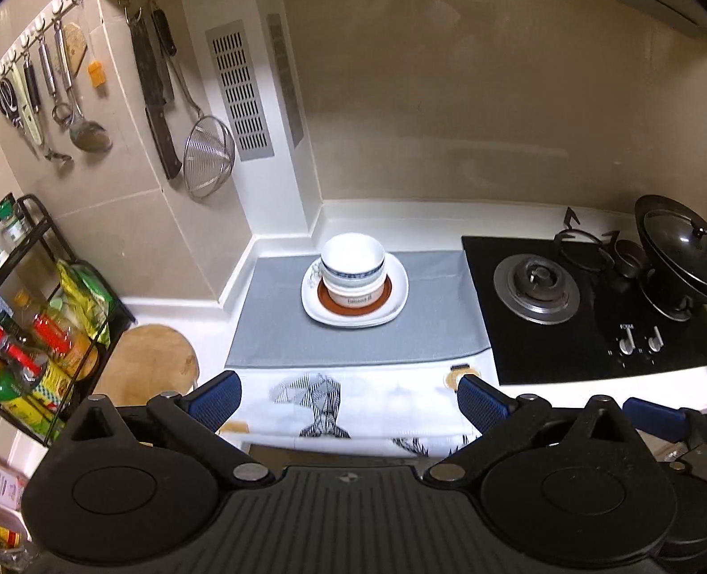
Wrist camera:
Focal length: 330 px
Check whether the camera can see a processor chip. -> no
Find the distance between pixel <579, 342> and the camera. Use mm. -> 550
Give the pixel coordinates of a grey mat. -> <273, 337>
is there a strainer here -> yes
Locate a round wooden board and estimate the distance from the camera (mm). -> <148, 364>, 614 millimeters
